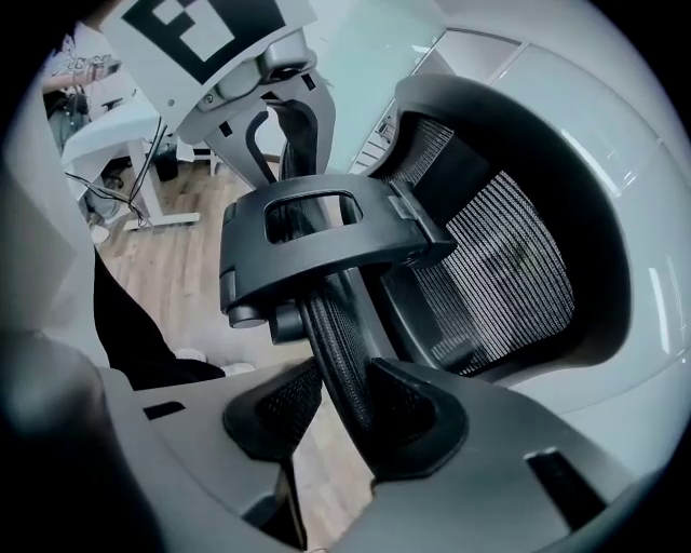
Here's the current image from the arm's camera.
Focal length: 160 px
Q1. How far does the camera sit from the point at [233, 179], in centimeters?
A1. about 111.1 cm

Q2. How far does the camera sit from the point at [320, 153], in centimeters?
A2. about 13.8 cm

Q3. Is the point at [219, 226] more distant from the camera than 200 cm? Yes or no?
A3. no

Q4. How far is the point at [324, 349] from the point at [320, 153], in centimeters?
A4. about 16.9 cm

